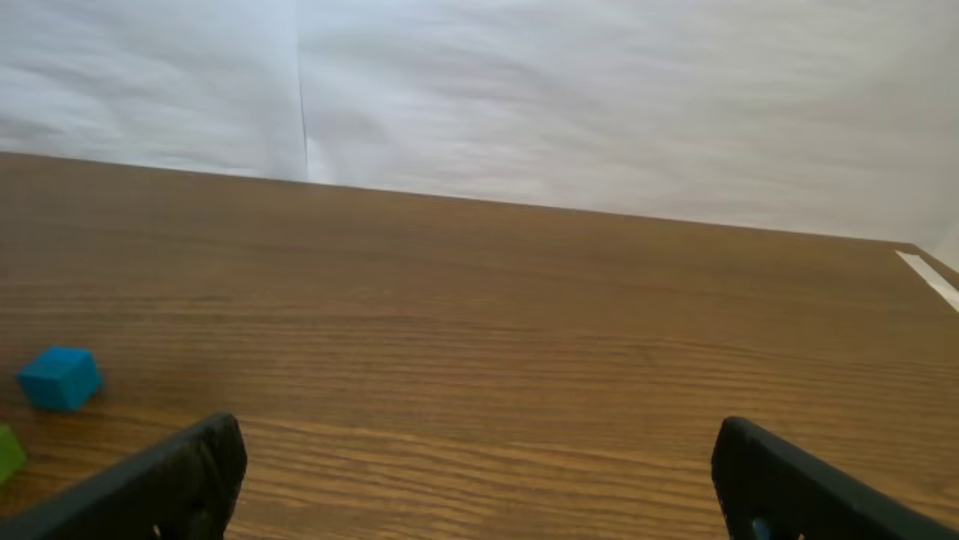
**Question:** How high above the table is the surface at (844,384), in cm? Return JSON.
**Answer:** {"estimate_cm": 0.0}

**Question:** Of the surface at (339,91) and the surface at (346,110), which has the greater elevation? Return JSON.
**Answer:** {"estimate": "surface at (339,91)"}

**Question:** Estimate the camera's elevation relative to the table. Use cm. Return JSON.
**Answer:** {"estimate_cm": 25.1}

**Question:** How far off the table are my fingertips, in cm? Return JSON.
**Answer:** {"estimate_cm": 17.3}

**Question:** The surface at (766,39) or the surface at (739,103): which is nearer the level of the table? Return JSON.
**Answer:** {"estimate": "surface at (739,103)"}

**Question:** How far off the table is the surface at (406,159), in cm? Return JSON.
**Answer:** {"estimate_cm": 4.4}

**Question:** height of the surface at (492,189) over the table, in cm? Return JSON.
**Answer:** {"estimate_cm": 1.6}

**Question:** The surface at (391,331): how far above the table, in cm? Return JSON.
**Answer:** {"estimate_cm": 0.0}

